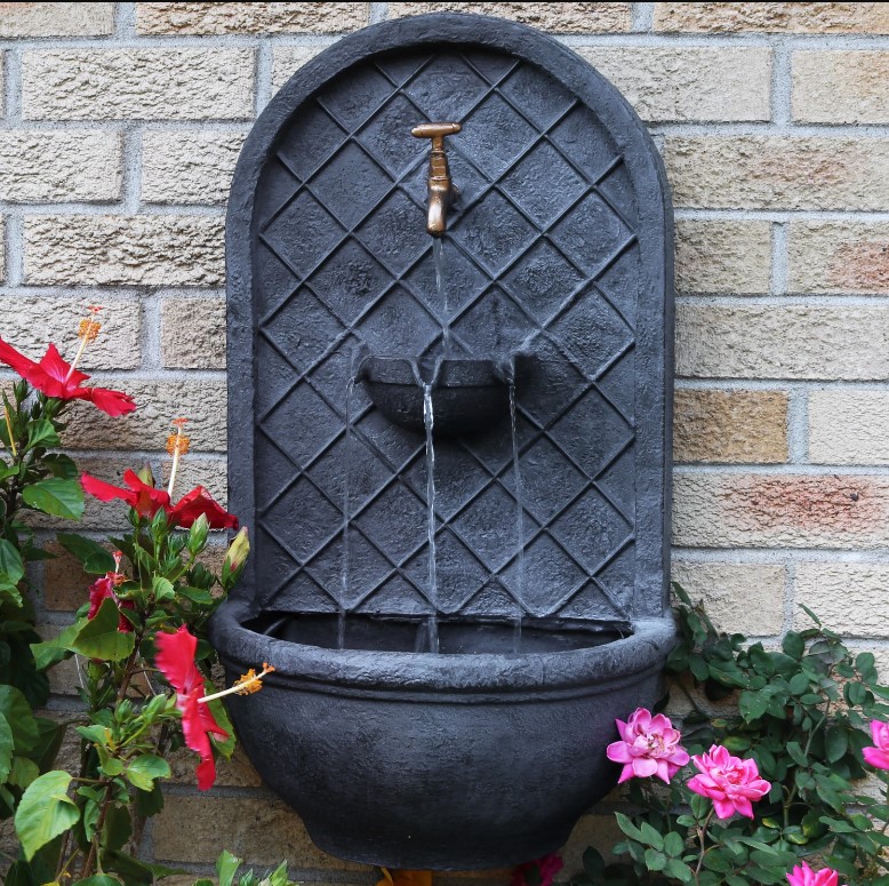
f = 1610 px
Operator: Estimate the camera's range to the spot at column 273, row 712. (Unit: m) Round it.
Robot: about 1.3 meters
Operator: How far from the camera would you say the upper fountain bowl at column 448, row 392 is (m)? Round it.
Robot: about 1.3 meters
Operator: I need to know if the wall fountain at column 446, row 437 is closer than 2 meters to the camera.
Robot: yep
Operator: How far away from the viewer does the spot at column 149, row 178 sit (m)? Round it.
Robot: about 1.5 meters
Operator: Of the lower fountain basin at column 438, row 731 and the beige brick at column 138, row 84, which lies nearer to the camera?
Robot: the lower fountain basin
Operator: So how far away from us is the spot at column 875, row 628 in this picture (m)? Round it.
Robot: about 1.4 meters
